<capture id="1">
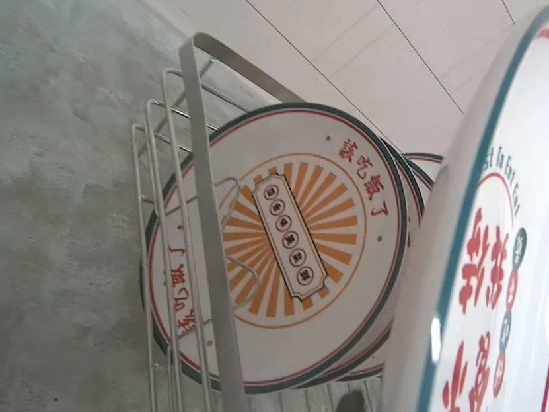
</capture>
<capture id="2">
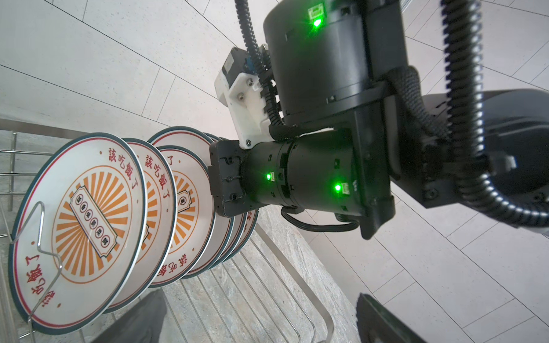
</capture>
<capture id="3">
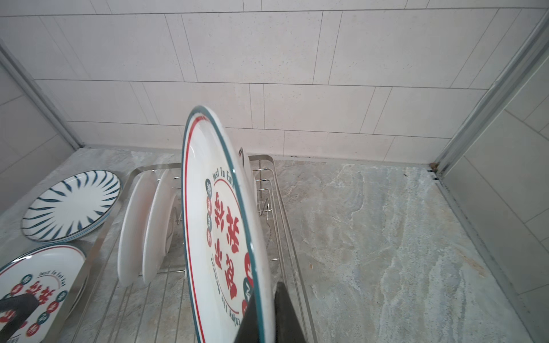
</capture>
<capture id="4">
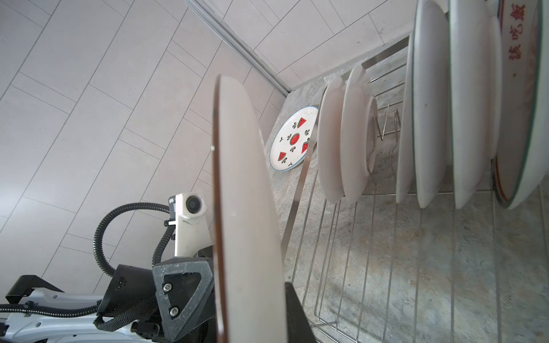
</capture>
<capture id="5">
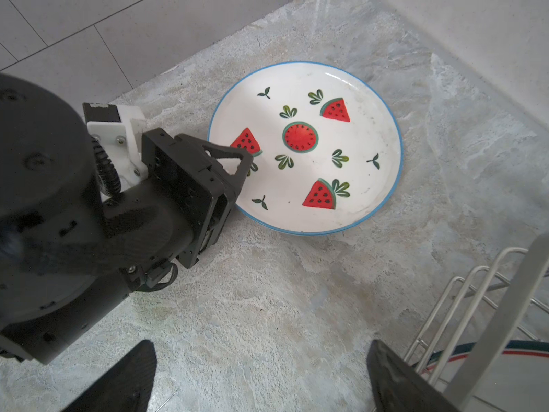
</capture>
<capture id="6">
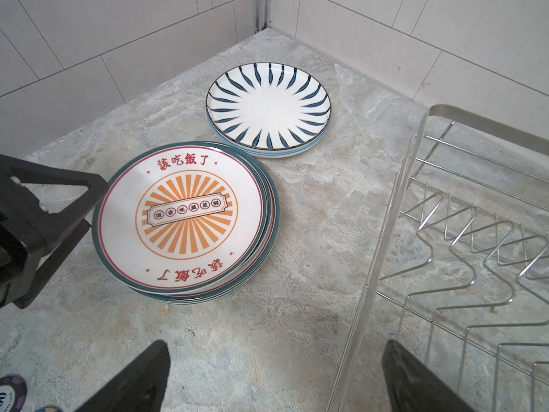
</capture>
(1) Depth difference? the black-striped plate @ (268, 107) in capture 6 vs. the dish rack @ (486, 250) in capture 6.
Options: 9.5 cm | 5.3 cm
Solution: 9.5 cm
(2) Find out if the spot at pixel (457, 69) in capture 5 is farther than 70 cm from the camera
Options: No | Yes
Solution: No
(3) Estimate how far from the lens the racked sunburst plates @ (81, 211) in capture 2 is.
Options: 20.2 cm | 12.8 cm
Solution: 20.2 cm
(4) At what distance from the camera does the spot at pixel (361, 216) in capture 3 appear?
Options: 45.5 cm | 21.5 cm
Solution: 45.5 cm
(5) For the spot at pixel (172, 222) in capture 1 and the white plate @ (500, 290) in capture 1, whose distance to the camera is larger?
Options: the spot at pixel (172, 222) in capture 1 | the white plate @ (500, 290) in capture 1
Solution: the spot at pixel (172, 222) in capture 1
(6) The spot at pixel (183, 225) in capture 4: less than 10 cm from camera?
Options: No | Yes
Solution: No
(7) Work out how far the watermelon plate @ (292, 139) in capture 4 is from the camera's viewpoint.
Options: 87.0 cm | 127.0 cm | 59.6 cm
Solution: 59.6 cm
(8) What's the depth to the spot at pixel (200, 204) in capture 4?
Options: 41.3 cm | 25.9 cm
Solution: 25.9 cm
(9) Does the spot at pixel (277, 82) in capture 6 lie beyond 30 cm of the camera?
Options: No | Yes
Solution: Yes
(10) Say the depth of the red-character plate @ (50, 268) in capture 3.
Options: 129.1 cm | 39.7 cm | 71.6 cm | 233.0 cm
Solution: 39.7 cm
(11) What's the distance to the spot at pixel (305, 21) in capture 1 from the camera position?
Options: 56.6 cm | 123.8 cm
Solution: 56.6 cm
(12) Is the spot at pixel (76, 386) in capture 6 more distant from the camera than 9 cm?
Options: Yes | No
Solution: Yes
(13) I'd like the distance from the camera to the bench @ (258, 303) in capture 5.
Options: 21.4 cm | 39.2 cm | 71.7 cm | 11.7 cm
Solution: 21.4 cm
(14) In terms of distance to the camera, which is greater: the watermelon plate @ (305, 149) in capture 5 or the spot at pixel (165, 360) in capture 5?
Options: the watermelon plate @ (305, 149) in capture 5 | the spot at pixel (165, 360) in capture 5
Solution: the watermelon plate @ (305, 149) in capture 5
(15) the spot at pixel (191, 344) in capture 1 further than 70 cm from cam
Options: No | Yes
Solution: No
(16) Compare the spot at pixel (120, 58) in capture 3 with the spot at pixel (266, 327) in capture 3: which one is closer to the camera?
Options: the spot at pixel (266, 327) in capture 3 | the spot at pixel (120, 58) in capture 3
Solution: the spot at pixel (266, 327) in capture 3
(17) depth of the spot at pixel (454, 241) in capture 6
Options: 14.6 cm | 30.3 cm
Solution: 30.3 cm
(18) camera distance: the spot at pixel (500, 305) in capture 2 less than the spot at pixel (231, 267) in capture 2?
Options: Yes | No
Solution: No
